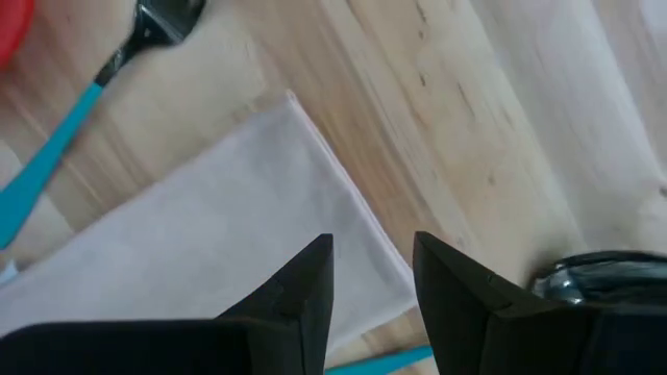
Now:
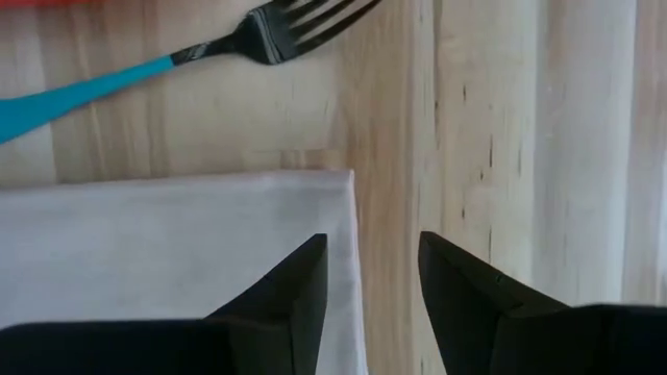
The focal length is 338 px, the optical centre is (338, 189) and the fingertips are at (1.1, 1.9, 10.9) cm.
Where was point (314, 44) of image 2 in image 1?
[200, 5]
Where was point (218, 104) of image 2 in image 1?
[159, 102]
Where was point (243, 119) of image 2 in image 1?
[185, 102]
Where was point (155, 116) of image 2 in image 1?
[115, 140]
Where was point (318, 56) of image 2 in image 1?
[212, 13]
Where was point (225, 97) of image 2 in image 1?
[161, 93]
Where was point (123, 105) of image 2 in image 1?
[88, 146]
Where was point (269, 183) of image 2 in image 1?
[232, 142]
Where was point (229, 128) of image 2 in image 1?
[179, 116]
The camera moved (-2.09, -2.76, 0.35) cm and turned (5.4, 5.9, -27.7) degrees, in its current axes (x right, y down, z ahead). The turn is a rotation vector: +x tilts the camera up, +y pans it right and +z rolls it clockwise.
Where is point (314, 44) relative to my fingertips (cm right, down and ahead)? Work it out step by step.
Match in image 1: (200, 5)
Lens distortion: small
Corrected for the turn = (200, 5) rotated by (-5.4, -5.9, 27.7) degrees = (262, -11)
Parallax in y = -11 - 44 = -55 px
Pixels from centre = -11 - 189 = -200 px
Depth = (focal length * move down - pixels from centre * move ahead) / parallax = (338 * (-2.76) - (-200) * 0.35) / (-55) = (-932.88 - (-70)) / (-55) = -862.88 / (-55) = 15.7 cm
Right of the camera = (x - centre x) * depth / focal length = (314 - 338) * 15.7 / 338 = -1.1 cm
Down from the camera = (y - centre y) * depth / focal length = (44 - 189) * 15.7 / 338 = -6.7 cm
Offset = (right, down, depth) - fingertips = (-1.1, -6.7, 15.7) - (1.1, 1.9, 10.9) = (-2.2, -8.6, 4.8) cm
Is that point where the fingertips would close? no
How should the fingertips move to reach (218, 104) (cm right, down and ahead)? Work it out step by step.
Match in image 1: (159, 102)
Lens distortion: small
Corrected for the turn = (159, 102) rotated by (-5.4, -5.9, 27.7) degrees = (176, 48)
Parallax in y = 48 - 104 = -56 px
Pixels from centre = 48 - 189 = -141 px
Depth = (focal length * move down - pixels from centre * move ahead) / parallax = (338 * (-2.76) - (-141) * 0.35) / (-56) = (-932.88 - (-49.35)) / (-56) = -883.53 / (-56) = 15.8 cm
Right of the camera = (x - centre x) * depth / focal length = (218 - 338) * 15.8 / 338 = -5.6 cm
Down from the camera = (y - centre y) * depth / focal length = (104 - 189) * 15.8 / 338 = -4.0 cm
Offset = (right, down, depth) - fingertips = (-5.6, -4.0, 15.8) - (1.1, 1.9, 10.9) = (-6.7, -5.9, 4.9) cm
Is that point where the fingertips would close? no
